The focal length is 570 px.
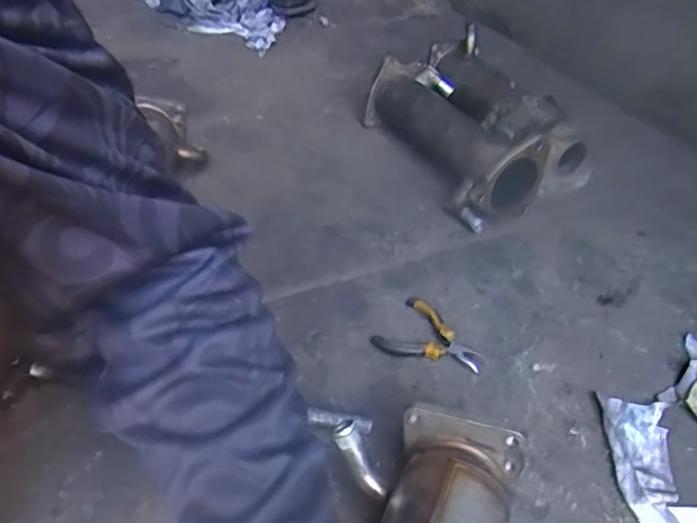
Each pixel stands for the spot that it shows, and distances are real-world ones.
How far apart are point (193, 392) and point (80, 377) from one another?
0.36m

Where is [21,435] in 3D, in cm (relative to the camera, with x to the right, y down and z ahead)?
(-29.7, 15.8, 51.4)

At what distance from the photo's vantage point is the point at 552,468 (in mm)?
517

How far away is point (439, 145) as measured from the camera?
2.653ft

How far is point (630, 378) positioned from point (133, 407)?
513 mm

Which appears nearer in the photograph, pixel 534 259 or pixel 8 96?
pixel 8 96

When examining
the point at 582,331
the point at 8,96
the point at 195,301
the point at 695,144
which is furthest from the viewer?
the point at 695,144

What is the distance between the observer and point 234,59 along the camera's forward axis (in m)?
1.07

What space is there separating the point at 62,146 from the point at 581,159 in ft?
2.33

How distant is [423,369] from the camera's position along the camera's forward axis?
0.58m

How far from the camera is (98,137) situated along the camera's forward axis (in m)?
0.23

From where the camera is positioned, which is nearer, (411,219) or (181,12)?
(411,219)

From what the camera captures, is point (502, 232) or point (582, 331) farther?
point (502, 232)

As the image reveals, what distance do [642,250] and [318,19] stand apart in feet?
2.71

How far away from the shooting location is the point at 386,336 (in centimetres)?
61.4

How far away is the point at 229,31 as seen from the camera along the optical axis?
113.4cm

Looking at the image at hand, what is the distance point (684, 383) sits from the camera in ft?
1.88

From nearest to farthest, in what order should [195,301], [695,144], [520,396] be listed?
[195,301] → [520,396] → [695,144]

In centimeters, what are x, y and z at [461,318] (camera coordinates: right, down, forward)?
(12.9, 6.5, 64.2)

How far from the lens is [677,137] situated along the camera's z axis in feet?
2.91

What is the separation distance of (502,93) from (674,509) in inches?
24.23

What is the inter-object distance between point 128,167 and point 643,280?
0.64 meters

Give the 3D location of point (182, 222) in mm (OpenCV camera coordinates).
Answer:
(-72, -17, 245)
